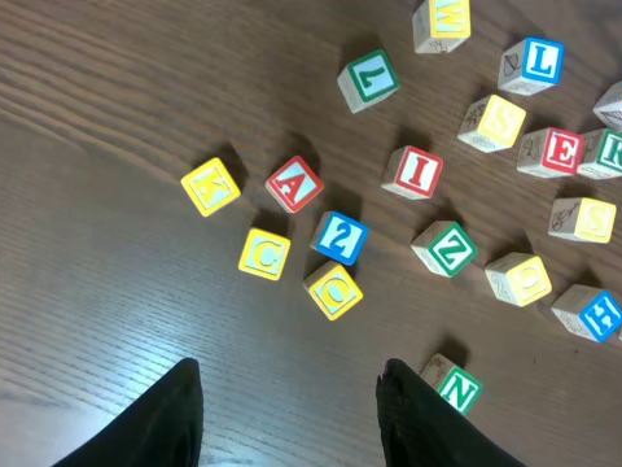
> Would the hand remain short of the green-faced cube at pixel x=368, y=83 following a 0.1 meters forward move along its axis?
Yes
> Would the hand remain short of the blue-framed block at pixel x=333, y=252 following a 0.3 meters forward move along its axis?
No
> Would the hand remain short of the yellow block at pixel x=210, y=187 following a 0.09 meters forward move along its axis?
Yes
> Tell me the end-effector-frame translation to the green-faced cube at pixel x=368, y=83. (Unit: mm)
Right 57 millimeters, up 37 millimeters and forward 238 millimeters
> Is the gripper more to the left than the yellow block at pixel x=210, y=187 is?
No
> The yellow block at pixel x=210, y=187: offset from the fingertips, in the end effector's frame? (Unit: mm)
Left 51 millimeters, down 25 millimeters and forward 197 millimeters
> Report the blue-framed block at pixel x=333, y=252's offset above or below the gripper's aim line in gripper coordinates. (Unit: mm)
Down 69 millimeters
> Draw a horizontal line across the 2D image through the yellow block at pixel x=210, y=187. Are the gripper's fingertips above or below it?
Below
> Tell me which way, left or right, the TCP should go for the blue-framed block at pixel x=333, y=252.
Right
